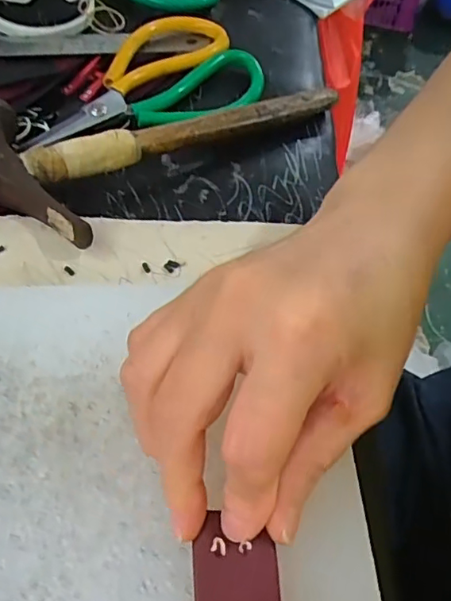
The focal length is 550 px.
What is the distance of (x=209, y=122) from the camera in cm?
34.4

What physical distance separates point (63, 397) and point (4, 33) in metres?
0.33

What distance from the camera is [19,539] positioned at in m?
0.19

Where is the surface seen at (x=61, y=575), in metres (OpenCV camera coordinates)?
(-0.054, 0.090, 0.180)

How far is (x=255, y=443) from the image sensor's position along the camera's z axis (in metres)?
0.15

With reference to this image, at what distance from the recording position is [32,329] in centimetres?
23.1

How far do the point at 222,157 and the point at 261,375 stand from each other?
224 millimetres

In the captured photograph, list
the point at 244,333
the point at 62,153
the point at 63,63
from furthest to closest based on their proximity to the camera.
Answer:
the point at 63,63 → the point at 62,153 → the point at 244,333

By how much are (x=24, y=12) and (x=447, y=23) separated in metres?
1.99

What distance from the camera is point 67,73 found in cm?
39.6

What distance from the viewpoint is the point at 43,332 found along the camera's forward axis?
23.0 centimetres

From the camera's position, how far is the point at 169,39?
16.39 inches

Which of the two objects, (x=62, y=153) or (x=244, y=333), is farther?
(x=62, y=153)

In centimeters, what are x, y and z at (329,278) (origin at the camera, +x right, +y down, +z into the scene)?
(3.2, -0.7, 17.0)

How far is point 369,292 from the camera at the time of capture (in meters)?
0.17

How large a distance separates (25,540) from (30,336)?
0.264ft

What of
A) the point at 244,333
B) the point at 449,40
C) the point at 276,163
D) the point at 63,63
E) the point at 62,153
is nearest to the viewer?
the point at 244,333

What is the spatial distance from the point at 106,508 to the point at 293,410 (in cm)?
8.3

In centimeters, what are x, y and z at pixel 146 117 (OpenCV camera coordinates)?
(-5.3, -12.2, 36.7)

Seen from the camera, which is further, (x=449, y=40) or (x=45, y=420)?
(x=449, y=40)

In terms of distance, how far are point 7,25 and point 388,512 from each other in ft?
1.41

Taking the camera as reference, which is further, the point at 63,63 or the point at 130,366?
the point at 63,63

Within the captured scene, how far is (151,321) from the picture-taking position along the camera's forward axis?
197 millimetres
